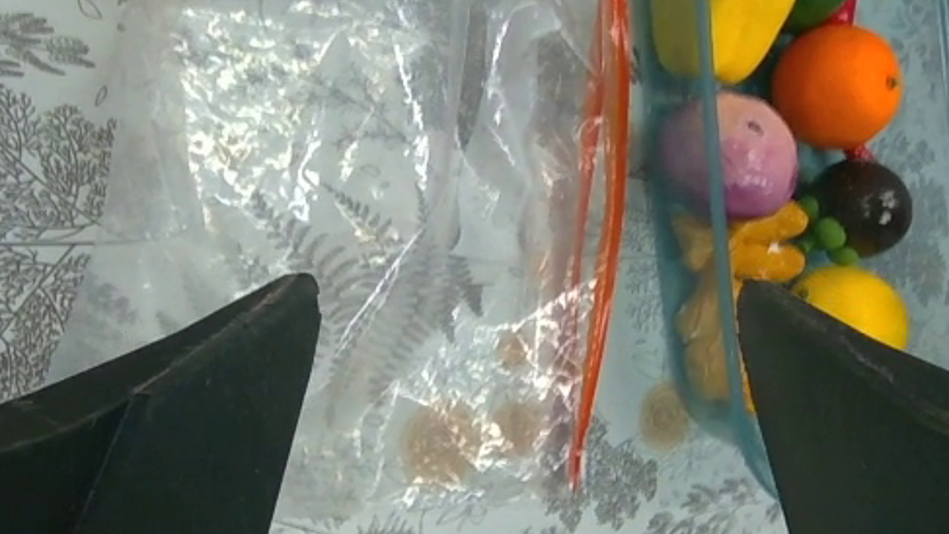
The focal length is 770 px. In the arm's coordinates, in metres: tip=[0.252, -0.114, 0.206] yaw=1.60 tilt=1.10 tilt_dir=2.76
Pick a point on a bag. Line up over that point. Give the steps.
Bag: at (316, 135)
Where the gripper would land: (231, 275)
Error right in the picture ≈ 0.032 m
Error up in the picture ≈ 0.059 m
Picture right, in the arm's axes = (cos(yaw), sin(yaw)) = (cos(1.60), sin(1.60)) = (-0.029, 1.000)
Picture up, in the arm's axes = (-sin(yaw), cos(yaw)) = (-1.000, -0.029)
Move = error right × picture right + error up × picture up = 0.032 × (-0.029, 1.000) + 0.059 × (-1.000, -0.029) = (-0.060, 0.030) m
New position = tip + move = (0.252, -0.114) + (-0.060, 0.030) = (0.192, -0.084) m
Length of the move = √((-0.060)² + 0.030²) = 0.067 m
Lined up before moving (within 0.02 m)? 0.067 ≥ 0.02, so no
